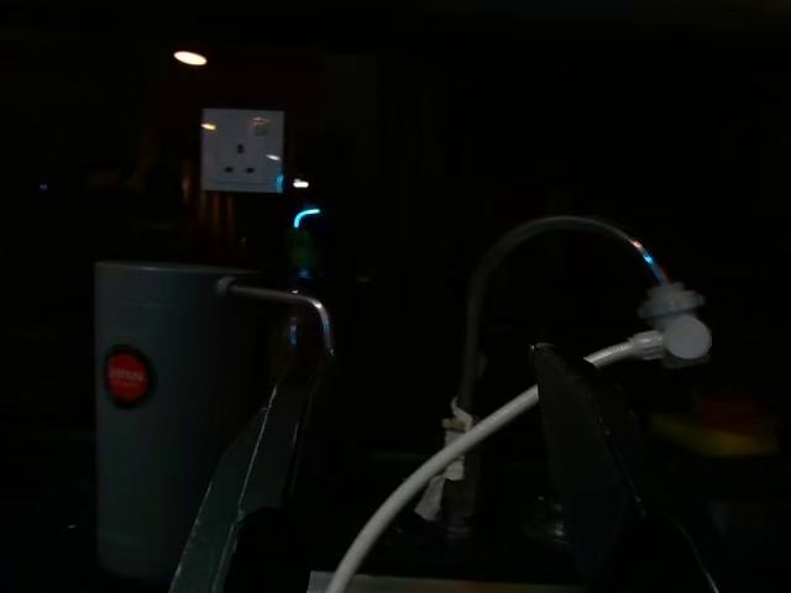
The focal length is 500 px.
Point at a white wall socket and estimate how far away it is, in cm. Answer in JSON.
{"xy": [242, 138], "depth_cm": 49.2}
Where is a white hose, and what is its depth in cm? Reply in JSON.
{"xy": [616, 352], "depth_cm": 35.2}
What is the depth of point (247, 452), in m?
0.07
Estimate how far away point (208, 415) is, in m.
0.38
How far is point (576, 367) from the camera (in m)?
0.09
